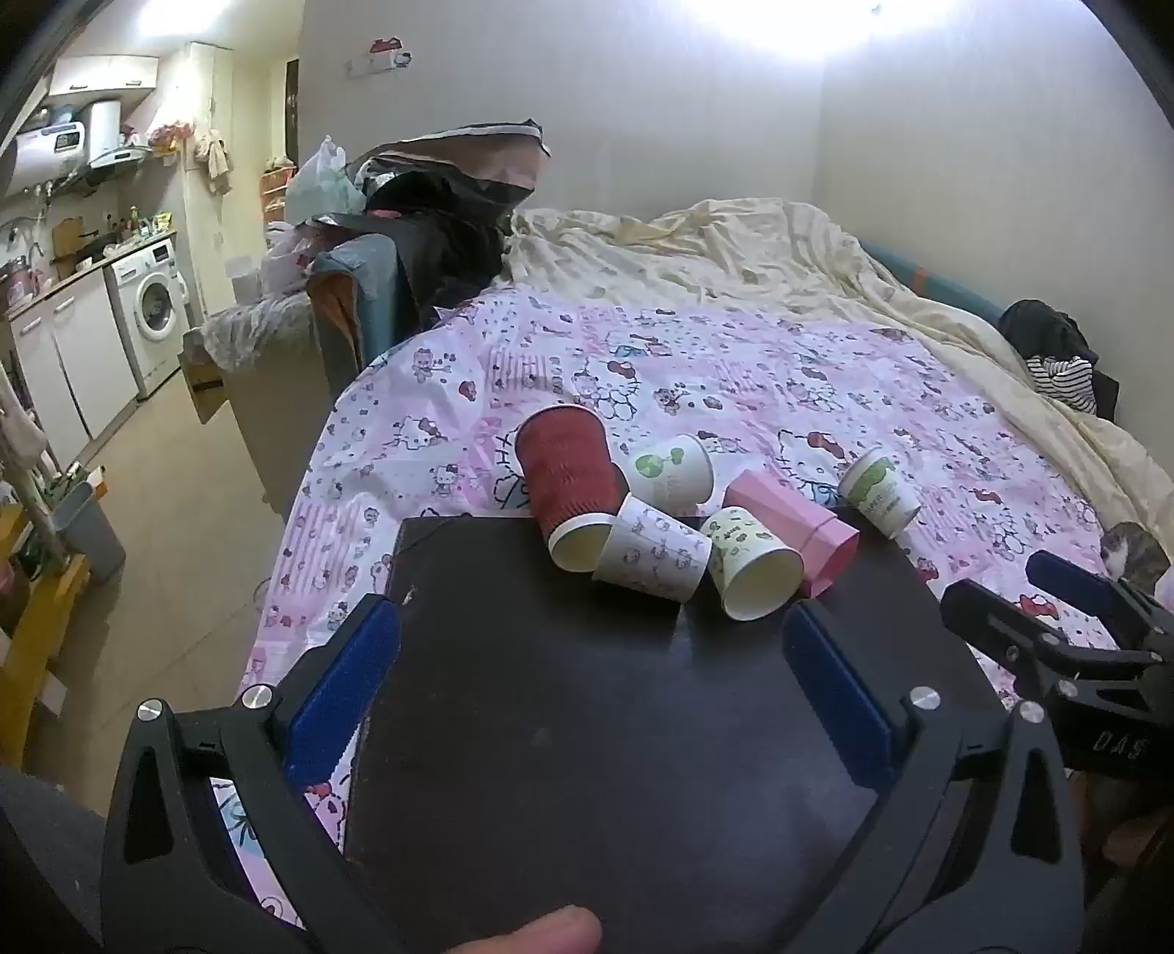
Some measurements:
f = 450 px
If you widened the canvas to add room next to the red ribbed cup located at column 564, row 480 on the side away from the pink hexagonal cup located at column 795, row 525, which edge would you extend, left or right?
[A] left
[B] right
A

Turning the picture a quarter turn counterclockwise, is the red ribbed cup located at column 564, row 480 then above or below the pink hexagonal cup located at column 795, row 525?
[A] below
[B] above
A

